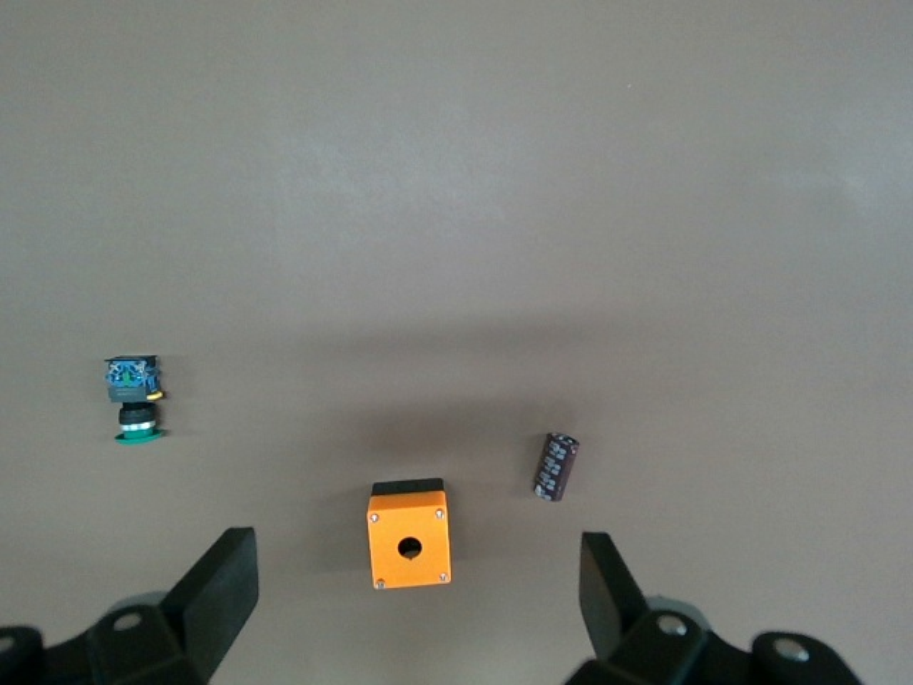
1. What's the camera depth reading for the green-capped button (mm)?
The camera is 489 mm from the green-capped button.
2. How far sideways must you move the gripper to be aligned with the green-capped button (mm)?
That's 276 mm to the left.
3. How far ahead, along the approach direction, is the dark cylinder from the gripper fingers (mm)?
364 mm forward.
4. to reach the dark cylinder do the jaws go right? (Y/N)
Y
